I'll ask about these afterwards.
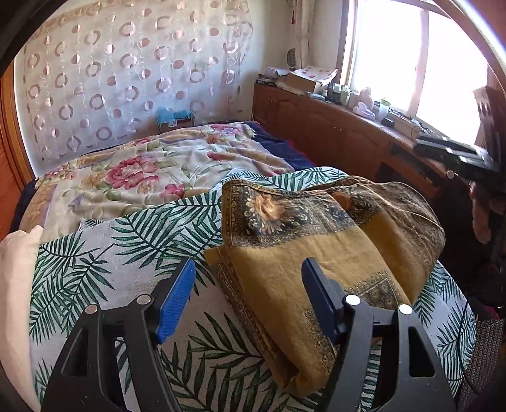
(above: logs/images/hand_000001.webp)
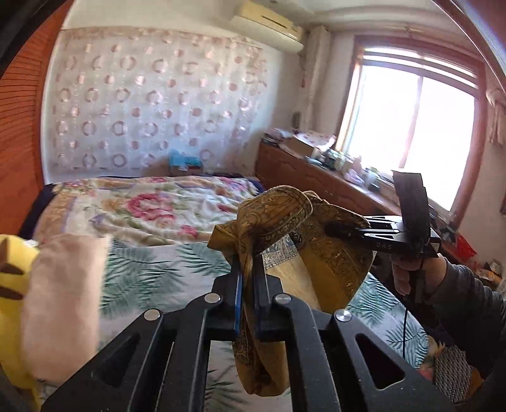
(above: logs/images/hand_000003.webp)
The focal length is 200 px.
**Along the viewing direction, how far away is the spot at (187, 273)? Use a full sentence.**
The camera is separated from the spot at (187, 273) by 0.315 m.

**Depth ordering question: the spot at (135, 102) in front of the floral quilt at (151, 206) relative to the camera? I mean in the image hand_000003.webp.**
No

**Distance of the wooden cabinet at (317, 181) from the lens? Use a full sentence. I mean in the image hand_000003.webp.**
From the look of it, the wooden cabinet at (317, 181) is 1.591 m from the camera.

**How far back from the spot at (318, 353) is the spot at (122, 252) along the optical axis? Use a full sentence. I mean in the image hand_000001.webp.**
Seen from the camera, the spot at (122, 252) lies further off than the spot at (318, 353) by about 0.092 m.

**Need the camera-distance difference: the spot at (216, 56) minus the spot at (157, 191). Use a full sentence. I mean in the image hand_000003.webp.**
Behind the spot at (157, 191), at a greater camera distance, sits the spot at (216, 56), by 0.376 m.

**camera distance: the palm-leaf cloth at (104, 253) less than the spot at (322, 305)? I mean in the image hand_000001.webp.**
No

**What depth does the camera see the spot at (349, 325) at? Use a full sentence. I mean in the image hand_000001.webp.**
The camera sees the spot at (349, 325) at a depth of 0.059 m.

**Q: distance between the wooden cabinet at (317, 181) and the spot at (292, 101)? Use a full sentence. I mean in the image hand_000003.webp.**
Measured in 3D, the distance from the wooden cabinet at (317, 181) to the spot at (292, 101) is 1.210 m.

